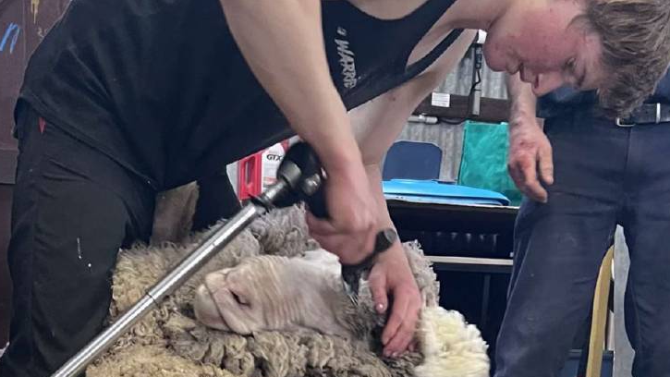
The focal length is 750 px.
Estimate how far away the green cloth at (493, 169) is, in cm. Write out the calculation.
Edges: (504, 122), (504, 196)
Real size: about 23.7 cm
Size in the image = 196 - 122 = 74 px
Distance = focal length * real size / size in the image = 750 * 23.7 / 74 = 240.2 cm
